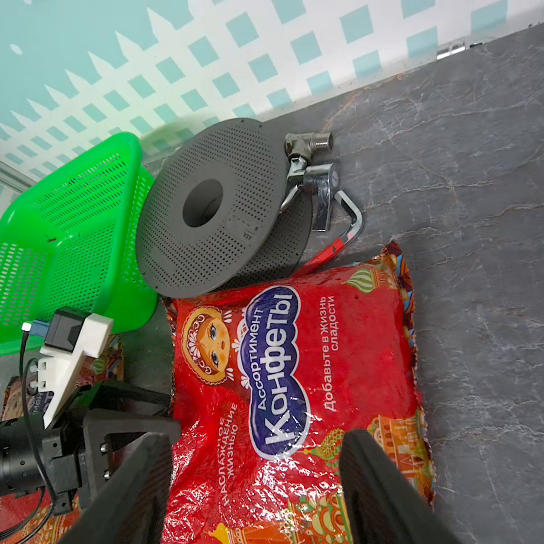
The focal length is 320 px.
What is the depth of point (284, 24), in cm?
36.2
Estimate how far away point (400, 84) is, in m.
0.34
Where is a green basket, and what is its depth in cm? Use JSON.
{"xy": [60, 251], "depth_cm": 62.2}
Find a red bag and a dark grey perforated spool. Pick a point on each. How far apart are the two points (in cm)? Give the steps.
Red bag: at (295, 355), depth ≈ 24.1 cm
Dark grey perforated spool: at (219, 232), depth ≈ 31.4 cm
Offset across the image ≈ 11.6 cm
Depth offset = 31.4 - 24.1 = 7.3 cm
Distance = sqrt(offset across the image^2 + depth offset^2) = sqrt(11.6^2 + 7.3^2) = 13.7 cm
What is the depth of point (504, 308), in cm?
22.9
